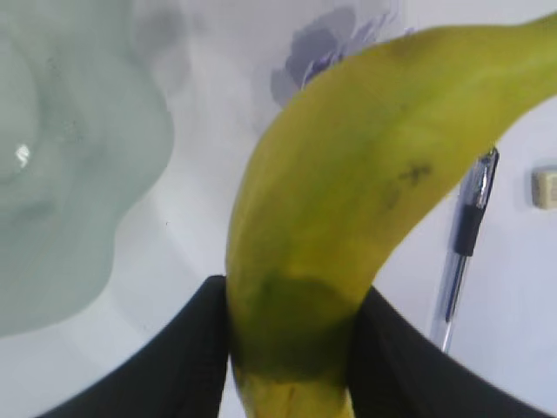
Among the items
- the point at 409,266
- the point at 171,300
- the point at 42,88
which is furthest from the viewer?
the point at 409,266

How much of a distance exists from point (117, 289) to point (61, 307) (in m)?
0.03

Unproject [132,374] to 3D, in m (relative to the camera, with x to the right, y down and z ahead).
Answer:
(-0.025, 0.030, 0.073)

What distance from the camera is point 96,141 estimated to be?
0.22 metres

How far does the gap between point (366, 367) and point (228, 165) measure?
0.515 ft

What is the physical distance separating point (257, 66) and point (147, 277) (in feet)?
0.42

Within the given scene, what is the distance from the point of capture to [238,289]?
0.09m

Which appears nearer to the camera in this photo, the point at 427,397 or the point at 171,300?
the point at 427,397

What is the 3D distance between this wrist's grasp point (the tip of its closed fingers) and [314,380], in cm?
2.5

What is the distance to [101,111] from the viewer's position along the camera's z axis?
0.706ft

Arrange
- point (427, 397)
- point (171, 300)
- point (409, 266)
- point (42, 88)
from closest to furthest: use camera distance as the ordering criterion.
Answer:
point (427, 397), point (42, 88), point (171, 300), point (409, 266)

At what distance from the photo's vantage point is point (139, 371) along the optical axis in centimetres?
7.4

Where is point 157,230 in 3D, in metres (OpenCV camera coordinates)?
(-0.066, 0.019, 0.233)

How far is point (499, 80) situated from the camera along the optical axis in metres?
0.07

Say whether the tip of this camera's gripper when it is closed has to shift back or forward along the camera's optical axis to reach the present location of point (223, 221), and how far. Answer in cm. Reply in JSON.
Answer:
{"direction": "forward", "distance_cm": 11.8}

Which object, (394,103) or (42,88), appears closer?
(394,103)

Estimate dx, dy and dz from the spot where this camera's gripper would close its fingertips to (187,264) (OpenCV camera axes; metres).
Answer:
(-0.053, 0.007, 0.117)

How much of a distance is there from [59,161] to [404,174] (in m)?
0.20

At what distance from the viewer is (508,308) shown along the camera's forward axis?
0.911 feet

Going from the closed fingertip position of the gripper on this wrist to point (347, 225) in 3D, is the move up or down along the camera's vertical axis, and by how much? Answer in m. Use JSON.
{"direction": "up", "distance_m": 0.026}

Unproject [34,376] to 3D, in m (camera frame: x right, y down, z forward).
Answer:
(-0.131, 0.097, 0.231)

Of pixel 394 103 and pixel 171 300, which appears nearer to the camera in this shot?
pixel 394 103

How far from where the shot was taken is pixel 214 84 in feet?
0.75

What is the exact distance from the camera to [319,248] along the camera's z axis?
3.16 inches

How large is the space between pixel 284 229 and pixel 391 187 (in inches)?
0.81

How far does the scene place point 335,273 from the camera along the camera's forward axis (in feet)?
0.28

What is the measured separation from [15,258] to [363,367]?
198mm
